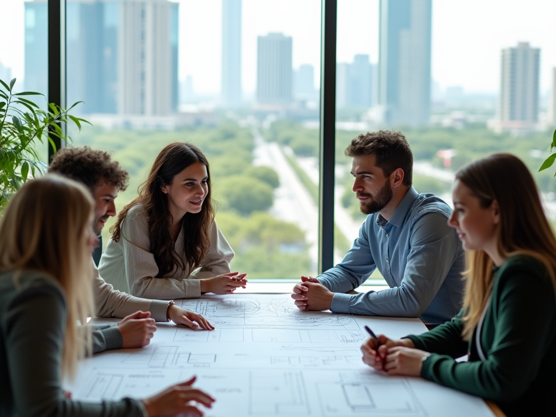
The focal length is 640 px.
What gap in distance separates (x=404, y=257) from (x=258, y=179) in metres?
1.87

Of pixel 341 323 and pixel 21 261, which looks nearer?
pixel 21 261

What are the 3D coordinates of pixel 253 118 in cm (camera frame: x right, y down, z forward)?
(-14, -52, 371)

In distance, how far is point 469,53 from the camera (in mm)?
3674

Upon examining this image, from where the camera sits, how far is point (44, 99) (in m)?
3.31

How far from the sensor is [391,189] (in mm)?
2617

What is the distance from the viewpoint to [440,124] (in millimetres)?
3734

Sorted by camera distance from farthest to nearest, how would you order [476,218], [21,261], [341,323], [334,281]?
1. [334,281]
2. [341,323]
3. [476,218]
4. [21,261]

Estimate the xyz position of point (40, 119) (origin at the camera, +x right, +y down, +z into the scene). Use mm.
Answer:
(-1131, -425, 3042)

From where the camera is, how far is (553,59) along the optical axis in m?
3.70

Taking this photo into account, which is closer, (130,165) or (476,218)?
(476,218)

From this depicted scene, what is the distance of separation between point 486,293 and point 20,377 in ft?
3.77

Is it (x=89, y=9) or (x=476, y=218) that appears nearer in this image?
(x=476, y=218)

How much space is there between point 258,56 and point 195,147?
1.04m

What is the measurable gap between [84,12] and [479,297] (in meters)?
2.66

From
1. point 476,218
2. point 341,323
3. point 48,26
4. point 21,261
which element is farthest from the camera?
point 48,26

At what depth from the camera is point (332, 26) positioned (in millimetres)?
3368

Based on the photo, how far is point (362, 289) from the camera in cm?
353

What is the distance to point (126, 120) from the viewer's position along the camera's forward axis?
3.62 m

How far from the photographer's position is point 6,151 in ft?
8.26

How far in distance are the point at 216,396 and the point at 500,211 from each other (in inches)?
31.4

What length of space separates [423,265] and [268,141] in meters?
1.80

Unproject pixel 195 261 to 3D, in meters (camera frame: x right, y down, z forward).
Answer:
(-0.34, 0.22, 2.65)
